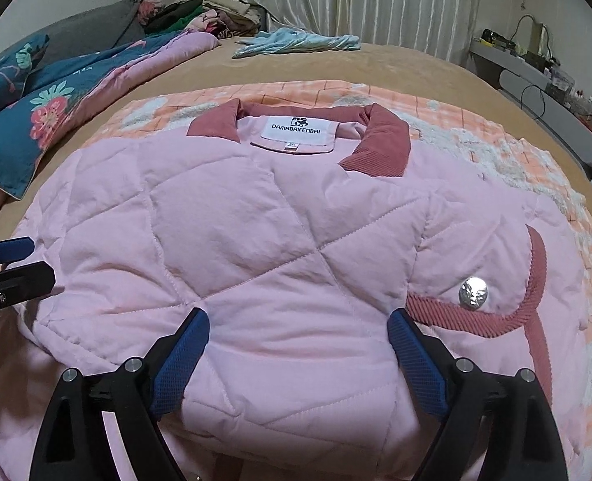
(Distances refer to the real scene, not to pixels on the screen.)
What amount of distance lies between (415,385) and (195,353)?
0.083 meters

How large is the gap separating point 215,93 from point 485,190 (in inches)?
18.54

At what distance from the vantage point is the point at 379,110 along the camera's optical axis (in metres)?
0.251

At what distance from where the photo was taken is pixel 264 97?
35.6 cm

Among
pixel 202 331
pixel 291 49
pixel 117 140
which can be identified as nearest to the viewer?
pixel 202 331

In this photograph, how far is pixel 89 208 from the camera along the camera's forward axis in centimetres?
11.8

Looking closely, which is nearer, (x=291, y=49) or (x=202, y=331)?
(x=202, y=331)

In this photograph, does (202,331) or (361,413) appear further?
(202,331)

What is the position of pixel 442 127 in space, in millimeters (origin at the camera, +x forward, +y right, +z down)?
(301, 216, -169)

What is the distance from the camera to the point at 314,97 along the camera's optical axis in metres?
0.357

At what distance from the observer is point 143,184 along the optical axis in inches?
5.07

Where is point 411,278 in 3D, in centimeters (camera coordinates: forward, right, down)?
(10.6, 5.3, 1.7)

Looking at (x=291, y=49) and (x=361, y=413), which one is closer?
(x=361, y=413)

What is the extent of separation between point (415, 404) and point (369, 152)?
0.191m

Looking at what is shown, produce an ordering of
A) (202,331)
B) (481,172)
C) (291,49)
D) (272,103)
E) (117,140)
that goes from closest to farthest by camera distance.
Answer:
(202,331)
(117,140)
(481,172)
(272,103)
(291,49)

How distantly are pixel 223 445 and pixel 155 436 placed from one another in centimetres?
4.5

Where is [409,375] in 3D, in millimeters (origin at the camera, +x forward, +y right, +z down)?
(78, 42, 50)

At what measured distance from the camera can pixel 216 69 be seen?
23.13 inches

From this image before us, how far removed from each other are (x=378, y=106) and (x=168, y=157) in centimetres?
23.8

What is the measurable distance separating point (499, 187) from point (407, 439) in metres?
0.245

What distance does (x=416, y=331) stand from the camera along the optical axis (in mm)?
85

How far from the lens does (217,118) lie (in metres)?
0.249

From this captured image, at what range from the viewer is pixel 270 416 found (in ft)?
0.233
